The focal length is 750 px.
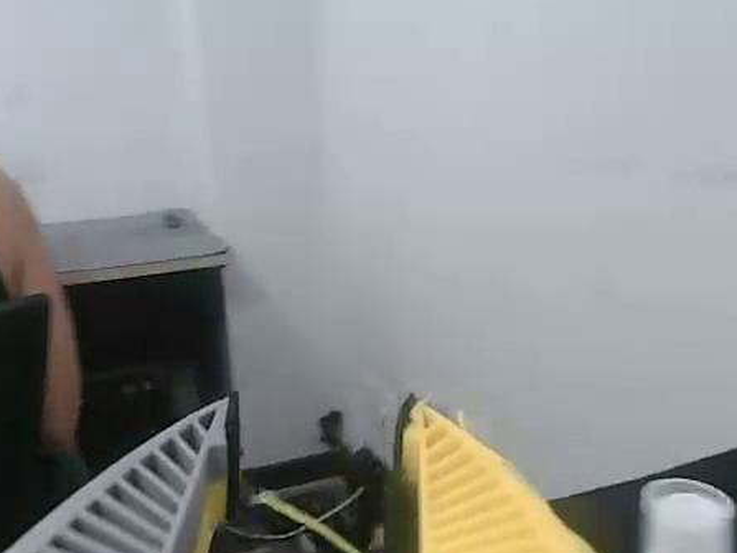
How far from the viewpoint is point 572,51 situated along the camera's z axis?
904 mm

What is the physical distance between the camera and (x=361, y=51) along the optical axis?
4.388 ft

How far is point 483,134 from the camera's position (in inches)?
42.49

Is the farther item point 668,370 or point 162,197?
point 162,197

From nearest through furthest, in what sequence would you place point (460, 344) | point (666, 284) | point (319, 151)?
point (666, 284), point (460, 344), point (319, 151)

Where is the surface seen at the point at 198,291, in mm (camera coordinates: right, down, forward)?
(-389, 34, 1693)

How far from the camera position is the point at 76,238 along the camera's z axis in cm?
167.2

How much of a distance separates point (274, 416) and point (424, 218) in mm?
749

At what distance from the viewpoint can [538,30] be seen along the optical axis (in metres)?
0.945

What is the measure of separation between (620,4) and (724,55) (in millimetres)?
141

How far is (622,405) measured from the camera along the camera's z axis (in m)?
0.963

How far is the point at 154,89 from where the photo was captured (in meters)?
1.621

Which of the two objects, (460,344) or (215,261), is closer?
(460,344)

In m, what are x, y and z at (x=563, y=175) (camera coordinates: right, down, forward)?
(0.241, -0.125, 0.957)

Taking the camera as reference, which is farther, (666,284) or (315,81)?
(315,81)

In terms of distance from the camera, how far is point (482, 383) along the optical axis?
1228 millimetres

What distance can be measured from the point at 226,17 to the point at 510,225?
0.836 m

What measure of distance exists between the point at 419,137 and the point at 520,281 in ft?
0.993

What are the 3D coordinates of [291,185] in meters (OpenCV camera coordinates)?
(-0.171, -0.200, 1.640)

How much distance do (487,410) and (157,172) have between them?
92.4cm

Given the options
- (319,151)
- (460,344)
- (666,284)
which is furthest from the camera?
(319,151)

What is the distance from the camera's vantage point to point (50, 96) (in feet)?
5.152

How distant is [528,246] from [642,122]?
258 mm
